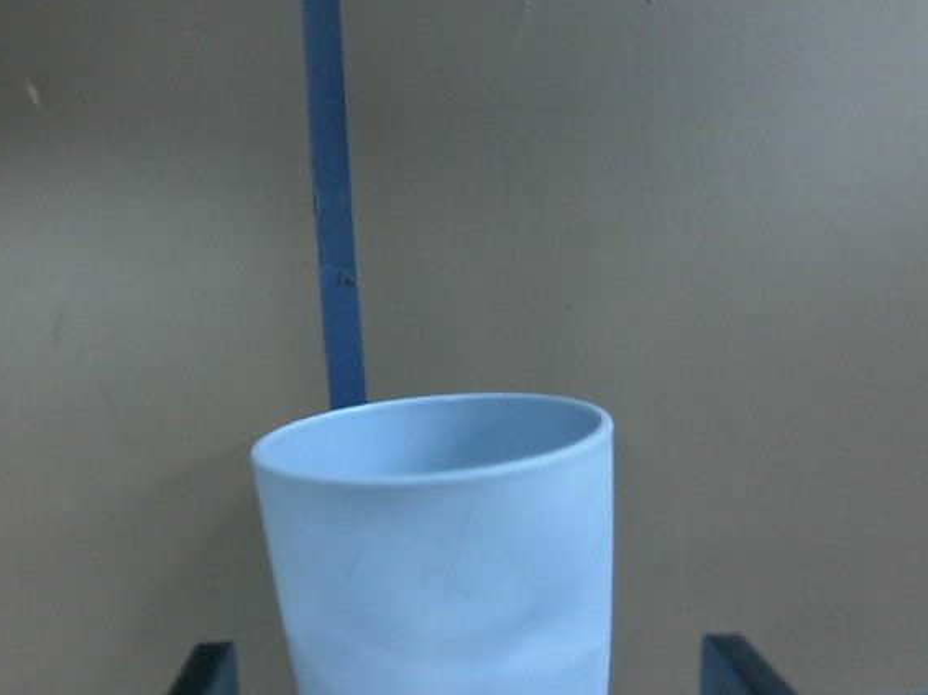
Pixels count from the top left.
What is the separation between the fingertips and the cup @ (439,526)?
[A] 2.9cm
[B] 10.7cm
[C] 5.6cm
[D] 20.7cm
A
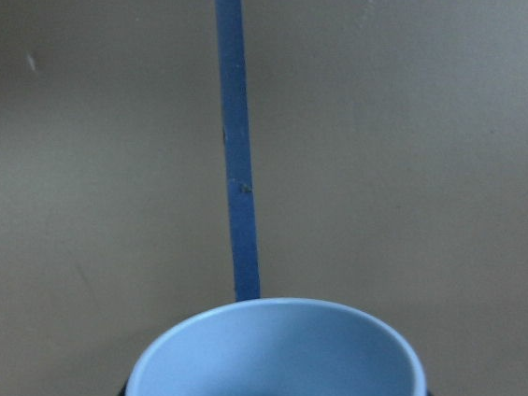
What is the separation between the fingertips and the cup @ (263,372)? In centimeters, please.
0.5cm
